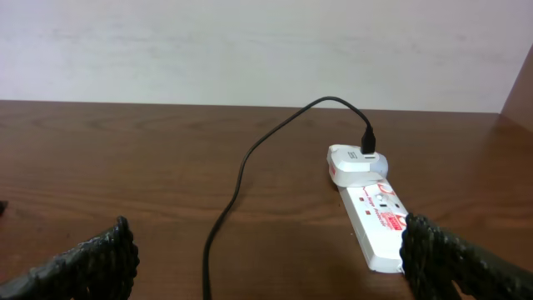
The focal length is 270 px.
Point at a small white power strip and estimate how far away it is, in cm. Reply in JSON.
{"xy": [376, 211], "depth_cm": 30.1}
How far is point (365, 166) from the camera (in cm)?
32.7
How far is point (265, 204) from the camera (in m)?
0.346
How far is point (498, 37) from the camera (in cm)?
54.1
